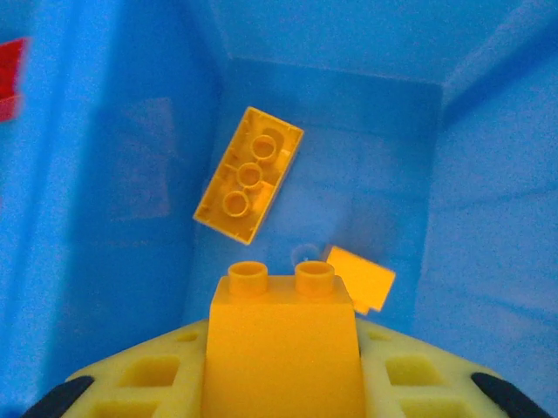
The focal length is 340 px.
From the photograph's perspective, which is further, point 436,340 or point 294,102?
point 294,102

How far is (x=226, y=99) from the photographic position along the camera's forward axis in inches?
7.70

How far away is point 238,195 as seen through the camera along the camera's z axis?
17.5cm

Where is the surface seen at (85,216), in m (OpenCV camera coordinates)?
(-0.051, 0.002, 0.092)

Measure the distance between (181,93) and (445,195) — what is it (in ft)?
0.443

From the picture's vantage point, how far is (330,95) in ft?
0.639

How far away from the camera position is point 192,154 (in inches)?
6.44

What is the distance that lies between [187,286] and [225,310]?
0.129 metres

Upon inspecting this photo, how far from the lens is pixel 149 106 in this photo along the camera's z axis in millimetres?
116

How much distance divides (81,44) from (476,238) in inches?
5.99

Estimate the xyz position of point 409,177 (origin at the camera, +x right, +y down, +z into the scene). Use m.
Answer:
(0.075, -0.018, 0.191)

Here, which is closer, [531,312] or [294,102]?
[531,312]

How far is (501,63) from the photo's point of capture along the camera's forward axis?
13.9cm

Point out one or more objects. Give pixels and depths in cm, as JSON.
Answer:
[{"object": "upturned yellow brick", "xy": [248, 172], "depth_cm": 17.8}, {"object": "yellow-orange brick", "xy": [281, 335], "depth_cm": 6.7}]

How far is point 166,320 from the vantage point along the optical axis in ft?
0.538

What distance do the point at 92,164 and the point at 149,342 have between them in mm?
49

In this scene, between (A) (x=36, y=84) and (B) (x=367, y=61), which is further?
(B) (x=367, y=61)

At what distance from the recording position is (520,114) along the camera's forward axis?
12.3 cm
